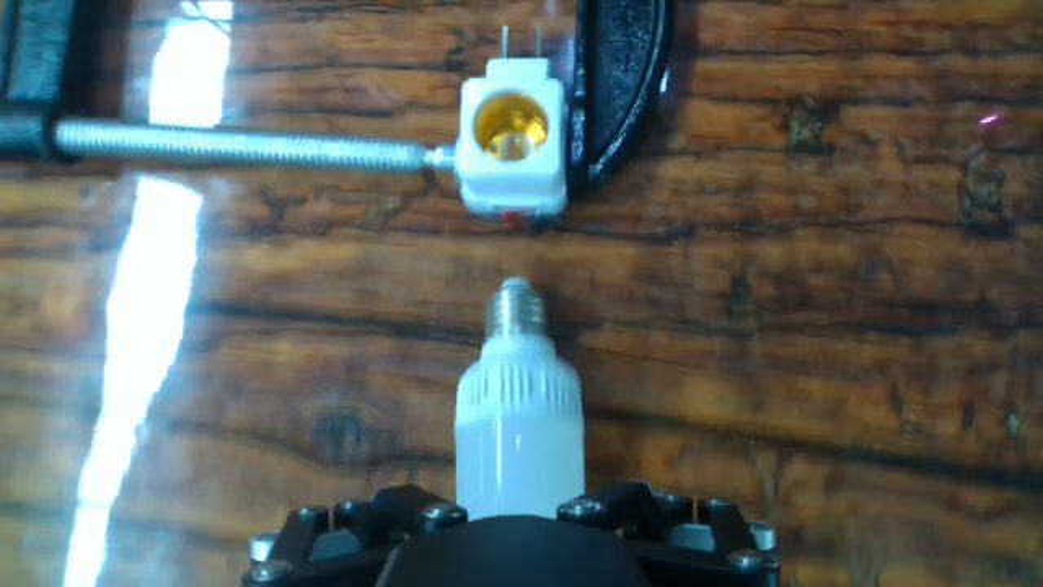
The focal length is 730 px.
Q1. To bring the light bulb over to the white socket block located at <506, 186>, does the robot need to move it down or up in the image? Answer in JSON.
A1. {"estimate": "up"}

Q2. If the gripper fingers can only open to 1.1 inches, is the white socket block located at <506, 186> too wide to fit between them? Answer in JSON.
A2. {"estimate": true}

